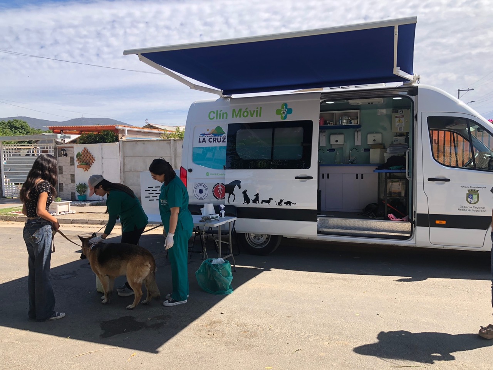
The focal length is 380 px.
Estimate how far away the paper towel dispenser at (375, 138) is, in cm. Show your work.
Endpoints: (366, 138), (382, 138)
Physical size ~ 32.7 cm
Size in pixels = 382 - 366 = 16 px
Depth = focal length * physical size / size in pixels = 380 * 32.7 / 16 = 776.6 cm
